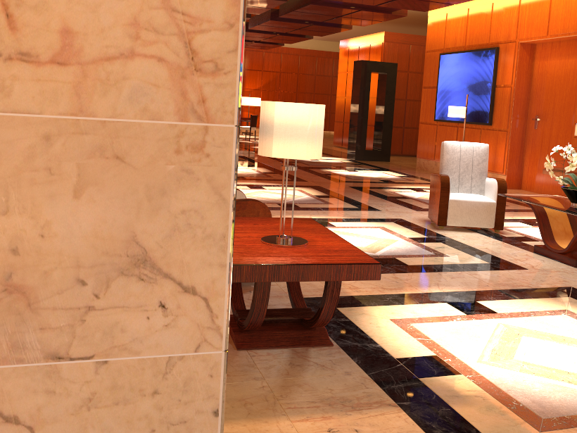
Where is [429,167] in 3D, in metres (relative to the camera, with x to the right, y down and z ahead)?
(3.14, -1.08, 13.81)

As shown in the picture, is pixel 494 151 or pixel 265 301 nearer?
pixel 265 301

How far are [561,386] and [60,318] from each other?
2462mm

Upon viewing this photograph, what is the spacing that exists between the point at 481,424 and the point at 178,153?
1827 millimetres

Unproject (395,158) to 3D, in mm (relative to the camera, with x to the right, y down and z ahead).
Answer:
(3003, -1635, 17338)

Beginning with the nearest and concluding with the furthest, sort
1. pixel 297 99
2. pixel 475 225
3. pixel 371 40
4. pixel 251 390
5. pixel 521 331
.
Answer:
pixel 251 390
pixel 521 331
pixel 475 225
pixel 371 40
pixel 297 99

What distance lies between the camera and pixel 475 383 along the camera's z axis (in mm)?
3016

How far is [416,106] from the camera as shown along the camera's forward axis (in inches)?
707

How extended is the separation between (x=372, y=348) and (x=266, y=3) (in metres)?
10.3

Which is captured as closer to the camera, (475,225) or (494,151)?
(475,225)

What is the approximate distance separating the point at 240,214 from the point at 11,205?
2779 millimetres

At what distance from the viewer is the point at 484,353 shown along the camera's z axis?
11.2ft

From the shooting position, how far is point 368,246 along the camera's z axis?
5.83 metres

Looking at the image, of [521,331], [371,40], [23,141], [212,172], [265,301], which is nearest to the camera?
[23,141]

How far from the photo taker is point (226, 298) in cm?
166

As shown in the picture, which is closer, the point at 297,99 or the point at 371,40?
the point at 371,40

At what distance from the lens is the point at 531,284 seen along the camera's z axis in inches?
192

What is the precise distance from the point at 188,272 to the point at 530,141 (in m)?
10.7

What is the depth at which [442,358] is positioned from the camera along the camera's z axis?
10.8ft

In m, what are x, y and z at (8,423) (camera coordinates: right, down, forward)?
(-0.67, 0.50, 1.55)

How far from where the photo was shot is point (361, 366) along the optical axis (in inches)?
123

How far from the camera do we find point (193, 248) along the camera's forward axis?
1605 millimetres

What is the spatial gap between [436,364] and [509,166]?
8828 mm
